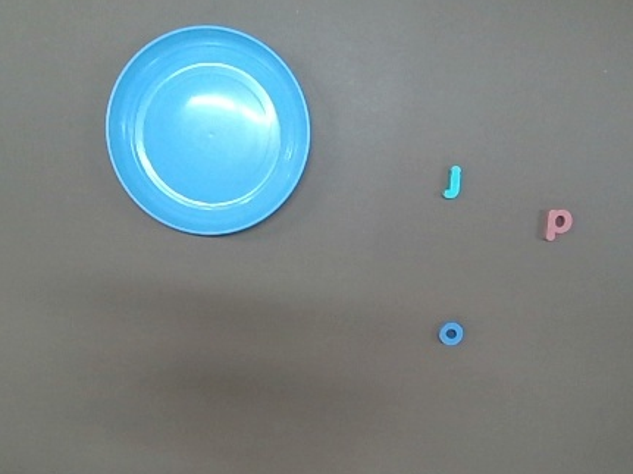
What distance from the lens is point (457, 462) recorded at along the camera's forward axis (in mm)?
625

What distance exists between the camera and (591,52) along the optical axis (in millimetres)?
589

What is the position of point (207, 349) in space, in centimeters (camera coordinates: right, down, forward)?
(-11.7, 12.1, 59.9)

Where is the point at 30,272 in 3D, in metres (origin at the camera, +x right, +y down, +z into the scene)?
(-0.303, 0.037, 0.582)

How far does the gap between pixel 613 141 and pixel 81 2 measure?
0.550m

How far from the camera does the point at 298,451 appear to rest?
615 millimetres

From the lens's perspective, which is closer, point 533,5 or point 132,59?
point 132,59

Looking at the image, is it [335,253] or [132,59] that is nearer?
[132,59]

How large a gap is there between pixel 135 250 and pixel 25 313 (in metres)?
0.139

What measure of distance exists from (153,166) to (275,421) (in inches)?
11.85

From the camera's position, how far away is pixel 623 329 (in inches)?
24.41

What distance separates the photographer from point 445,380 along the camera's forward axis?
2.019ft

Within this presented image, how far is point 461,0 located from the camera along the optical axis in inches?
22.75

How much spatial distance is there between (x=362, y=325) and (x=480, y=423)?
0.571ft

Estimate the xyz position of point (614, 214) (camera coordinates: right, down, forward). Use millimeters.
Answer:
(308, -22, 607)

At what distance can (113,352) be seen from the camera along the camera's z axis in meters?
0.594

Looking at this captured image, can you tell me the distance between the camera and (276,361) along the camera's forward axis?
1.980 feet

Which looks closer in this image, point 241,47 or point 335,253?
point 241,47

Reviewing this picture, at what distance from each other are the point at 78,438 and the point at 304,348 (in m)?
0.271

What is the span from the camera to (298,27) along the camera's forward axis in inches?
22.54

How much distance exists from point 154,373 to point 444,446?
0.328 metres
